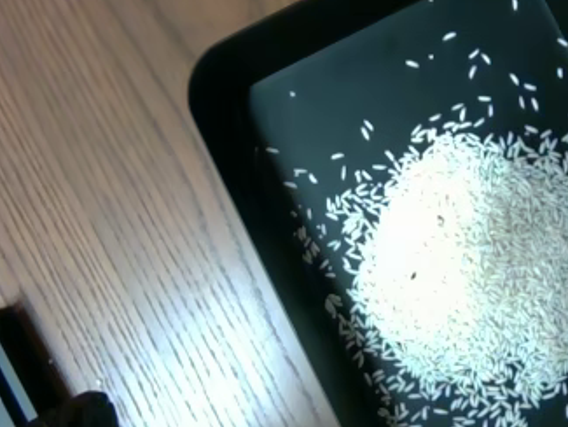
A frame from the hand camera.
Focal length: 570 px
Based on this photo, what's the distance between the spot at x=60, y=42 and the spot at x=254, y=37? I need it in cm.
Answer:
11.8 cm
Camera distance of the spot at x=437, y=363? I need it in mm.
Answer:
274 mm
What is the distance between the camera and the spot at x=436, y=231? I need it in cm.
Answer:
27.5 cm
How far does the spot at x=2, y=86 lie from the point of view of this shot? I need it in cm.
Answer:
33.2 cm
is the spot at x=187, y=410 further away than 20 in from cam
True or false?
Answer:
False
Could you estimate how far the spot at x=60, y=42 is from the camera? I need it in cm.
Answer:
32.5 cm
